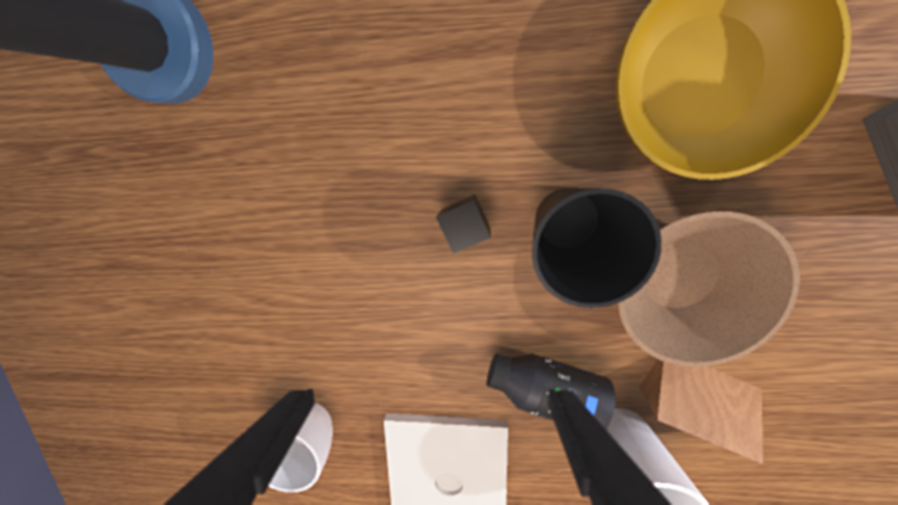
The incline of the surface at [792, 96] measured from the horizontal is 48°.
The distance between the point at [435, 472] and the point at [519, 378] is 16.4 centimetres.
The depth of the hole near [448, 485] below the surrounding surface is 0.6 centimetres.
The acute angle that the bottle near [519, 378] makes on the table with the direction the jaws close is 17°.
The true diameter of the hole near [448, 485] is 3.0 centimetres.
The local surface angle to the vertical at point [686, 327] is 35°.
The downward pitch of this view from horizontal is 72°.
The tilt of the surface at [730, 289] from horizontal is 55°.
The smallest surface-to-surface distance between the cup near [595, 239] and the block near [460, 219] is 3.3 centimetres.
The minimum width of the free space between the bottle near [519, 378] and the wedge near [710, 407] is 3.8 centimetres.
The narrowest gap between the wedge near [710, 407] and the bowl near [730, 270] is 3.4 centimetres.
